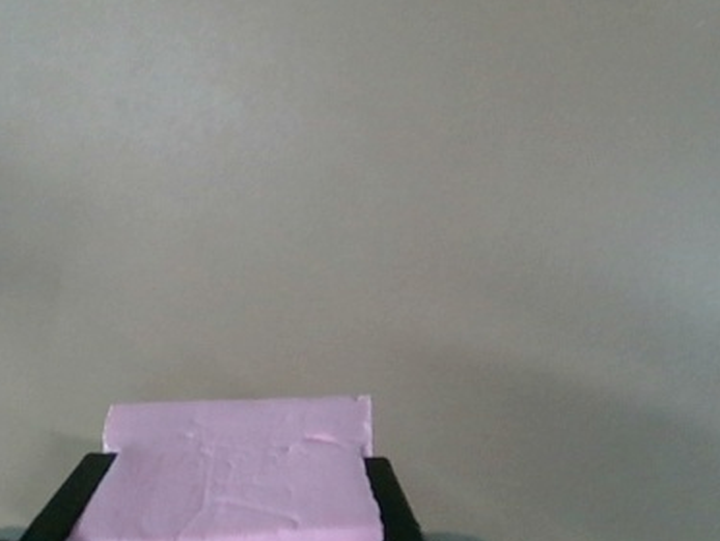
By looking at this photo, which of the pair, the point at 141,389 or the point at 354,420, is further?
the point at 141,389

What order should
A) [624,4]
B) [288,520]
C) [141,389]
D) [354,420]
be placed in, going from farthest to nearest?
[141,389], [624,4], [354,420], [288,520]

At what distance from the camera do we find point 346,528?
132 mm

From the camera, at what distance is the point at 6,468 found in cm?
48.2

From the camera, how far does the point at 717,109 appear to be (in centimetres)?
44.7

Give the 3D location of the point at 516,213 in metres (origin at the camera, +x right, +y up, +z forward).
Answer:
(0.092, 0.034, 0.456)

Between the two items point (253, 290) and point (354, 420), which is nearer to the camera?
point (354, 420)

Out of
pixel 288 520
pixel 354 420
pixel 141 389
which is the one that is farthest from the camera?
pixel 141 389

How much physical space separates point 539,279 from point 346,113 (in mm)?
152

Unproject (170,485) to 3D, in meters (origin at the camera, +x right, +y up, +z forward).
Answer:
(-0.036, -0.041, 0.140)

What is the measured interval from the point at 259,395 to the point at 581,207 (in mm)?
226

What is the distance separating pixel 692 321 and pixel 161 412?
38.0 cm

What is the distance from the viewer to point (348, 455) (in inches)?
6.09

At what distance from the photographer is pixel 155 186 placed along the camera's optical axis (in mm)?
459

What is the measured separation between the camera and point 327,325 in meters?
0.466

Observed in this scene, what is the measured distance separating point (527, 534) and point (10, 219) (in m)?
0.381

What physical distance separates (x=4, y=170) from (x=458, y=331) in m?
0.305

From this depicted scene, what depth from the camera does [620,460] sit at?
0.471 metres

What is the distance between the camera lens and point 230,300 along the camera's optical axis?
466 millimetres

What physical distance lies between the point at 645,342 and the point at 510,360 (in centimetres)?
7.9

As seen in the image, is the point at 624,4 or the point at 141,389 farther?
the point at 141,389

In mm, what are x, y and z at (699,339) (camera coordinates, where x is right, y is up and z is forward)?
(198, -40, 462)

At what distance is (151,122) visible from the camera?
0.454 metres
